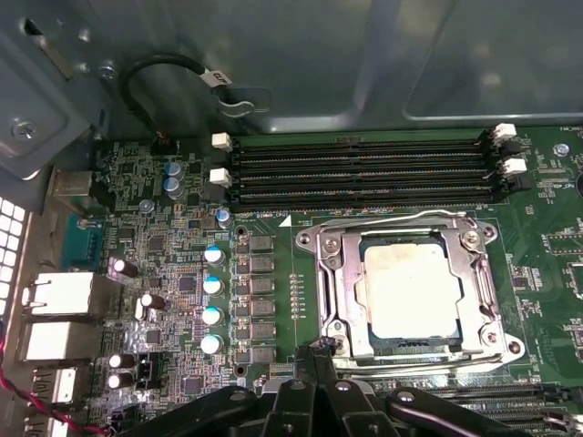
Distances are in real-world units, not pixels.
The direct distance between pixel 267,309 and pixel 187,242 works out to 5.4 cm.
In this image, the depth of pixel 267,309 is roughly 16.7 cm.
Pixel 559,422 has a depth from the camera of 14.9 cm.
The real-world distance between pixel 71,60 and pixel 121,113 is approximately 4.3 cm.
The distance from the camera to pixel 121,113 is 17.8 cm.
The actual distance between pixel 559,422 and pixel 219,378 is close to 14.6 cm.
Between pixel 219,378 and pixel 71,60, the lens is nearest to pixel 71,60.
